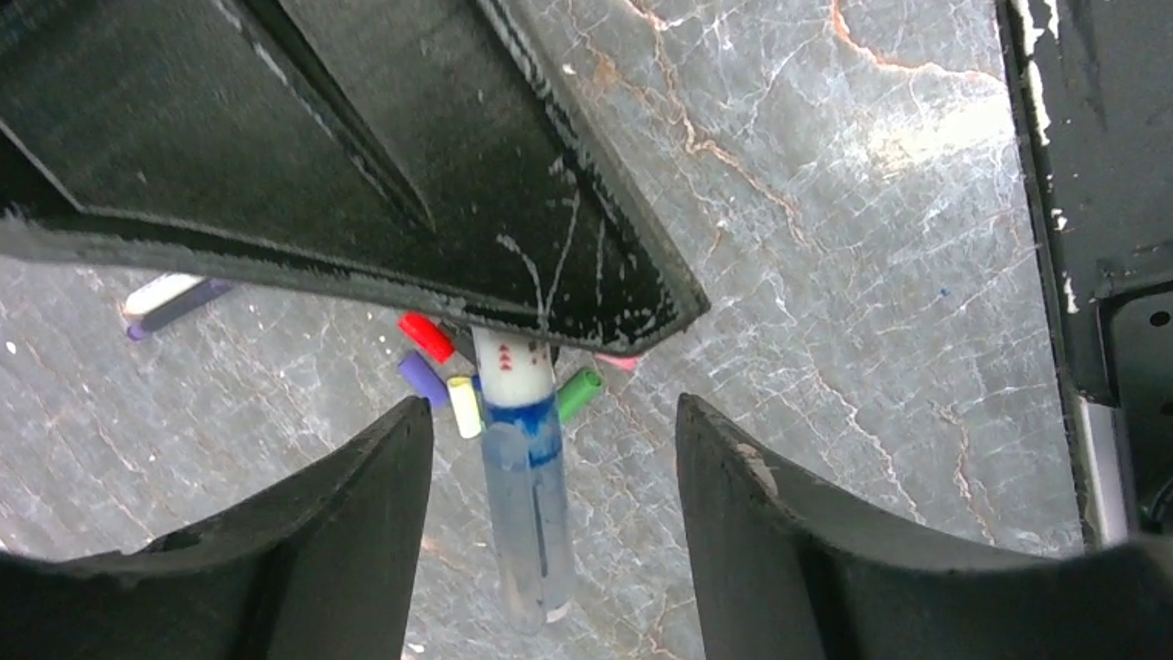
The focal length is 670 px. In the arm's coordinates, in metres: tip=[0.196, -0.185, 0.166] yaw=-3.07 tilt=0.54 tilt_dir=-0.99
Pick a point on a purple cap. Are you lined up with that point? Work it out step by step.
Purple cap: at (416, 372)
Where the gripper would land: (657, 223)
Error right in the picture ≈ -0.116 m
Error up in the picture ≈ -0.083 m
Picture right, in the arm's axes = (cos(yaw), sin(yaw)) = (cos(-3.07), sin(-3.07)) = (-0.997, -0.072)
Picture up, in the arm's axes = (-sin(yaw), cos(yaw)) = (0.072, -0.997)
Move = error right × picture right + error up × picture up = -0.116 × (-0.997, -0.072) + (-0.083) × (0.072, -0.997) = (0.110, 0.091) m
Target = tip + move = (0.196, -0.185) + (0.110, 0.091) = (0.306, -0.094) m
Distance to move = √(0.110² + 0.091²) = 0.143 m
Lined up (within 0.02 m)? 0.143 ≥ 0.02, so no
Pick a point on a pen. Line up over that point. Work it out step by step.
Pen: at (520, 437)
Where the gripper would land: (657, 223)
Error right in the picture ≈ 0.009 m, after correcting for the viewing angle (in raw pixels, the point is left of the landing spot)
Error up in the picture ≈ 0.022 m, after correcting for the viewing angle (in raw pixels, the point is below the landing spot)
Picture right, in the arm's axes = (cos(yaw), sin(yaw)) = (cos(-3.07), sin(-3.07)) = (-0.997, -0.072)
Picture up, in the arm's axes = (-sin(yaw), cos(yaw)) = (0.072, -0.997)
Move = error right × picture right + error up × picture up = 0.009 × (-0.997, -0.072) + 0.022 × (0.072, -0.997) = (-0.007, -0.023) m
Target = tip + move = (0.196, -0.185) + (-0.007, -0.023) = (0.189, -0.208) m
Distance to move = √((-0.007)² + (-0.023)²) = 0.024 m
Lined up already (within 0.02 m)? 0.024 ≥ 0.02, so no
